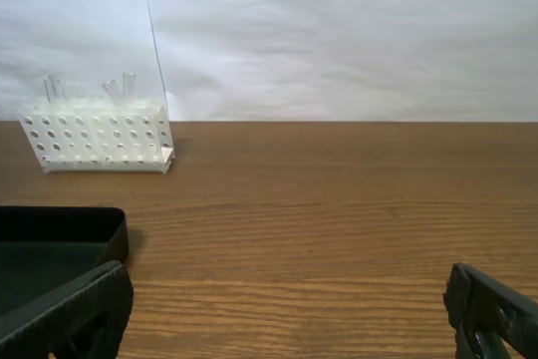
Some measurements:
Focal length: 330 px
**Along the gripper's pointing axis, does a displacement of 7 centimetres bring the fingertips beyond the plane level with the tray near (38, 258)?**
No

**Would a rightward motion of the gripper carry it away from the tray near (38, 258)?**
Yes

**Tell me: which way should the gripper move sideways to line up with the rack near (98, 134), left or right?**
left

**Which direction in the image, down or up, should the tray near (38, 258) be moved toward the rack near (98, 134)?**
up

